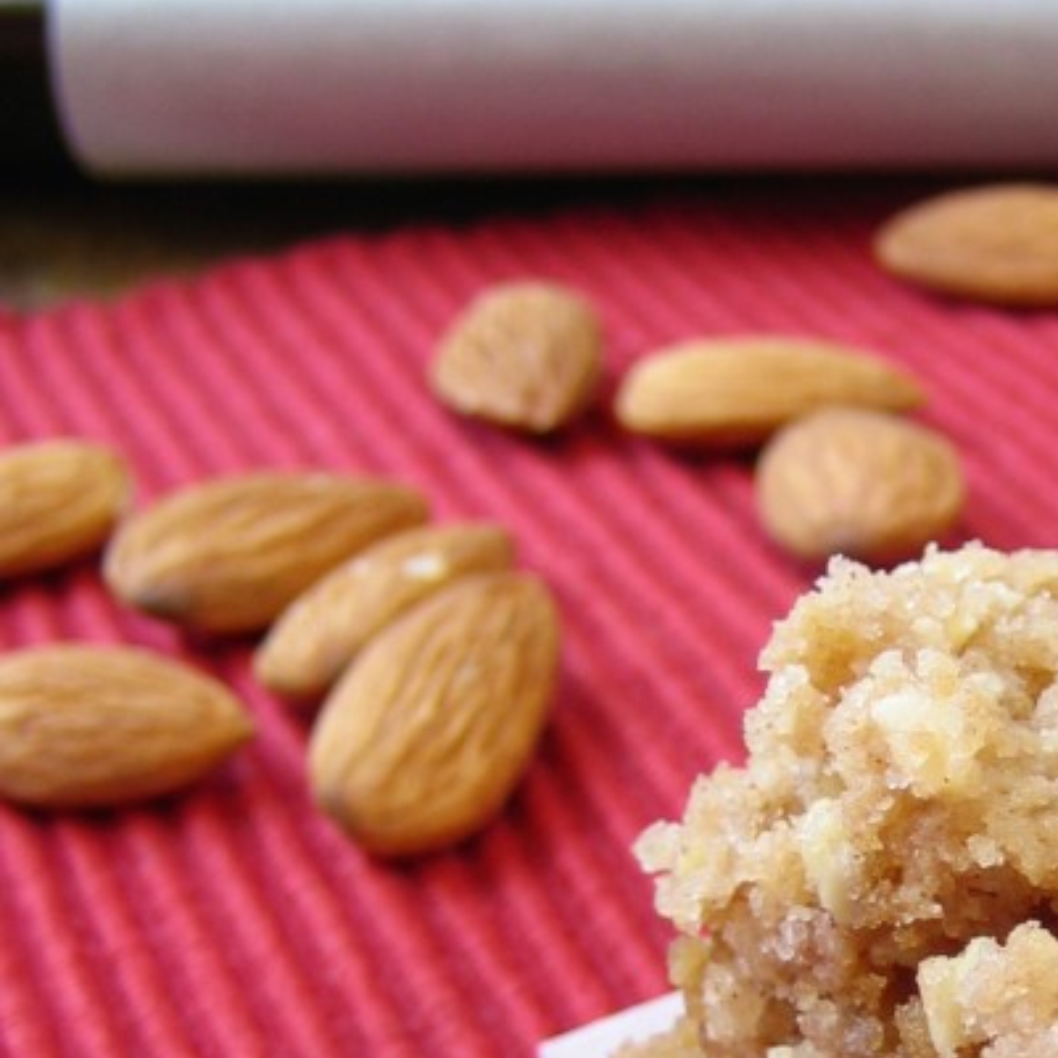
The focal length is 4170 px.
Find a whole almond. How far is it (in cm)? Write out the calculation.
Location: (249, 544)
Edge pixels: (106, 584), (420, 494)
Apparent size = √((420 − 106)² + (584 − 494)²) = 327 px
Real size ≈ 2.3 cm
Depth = focal length × real size ÷ apparent size = 4170 × 2.3 ÷ 327 = 29.3 cm
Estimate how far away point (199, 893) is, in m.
0.267
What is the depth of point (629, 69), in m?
0.328
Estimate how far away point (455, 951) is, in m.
0.262
